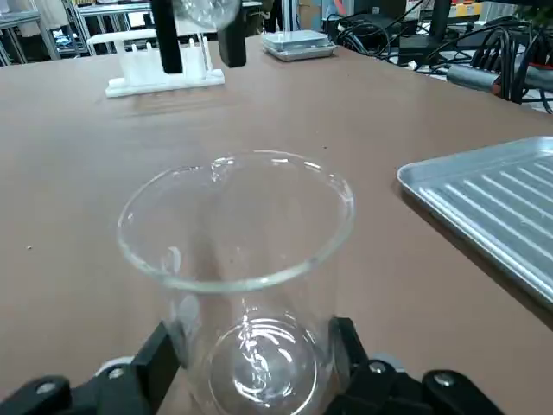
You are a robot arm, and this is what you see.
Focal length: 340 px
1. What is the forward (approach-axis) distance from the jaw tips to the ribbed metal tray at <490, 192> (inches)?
5.2
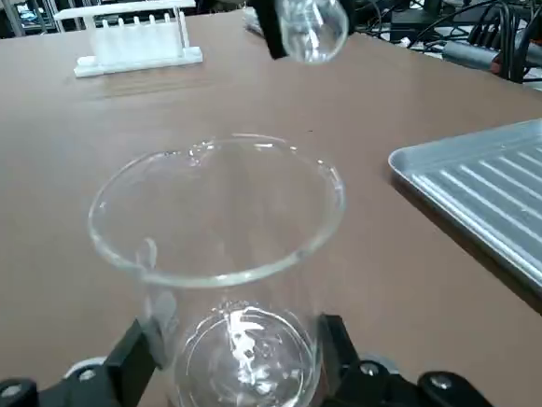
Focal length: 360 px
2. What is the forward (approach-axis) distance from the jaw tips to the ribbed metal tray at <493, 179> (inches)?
5.2
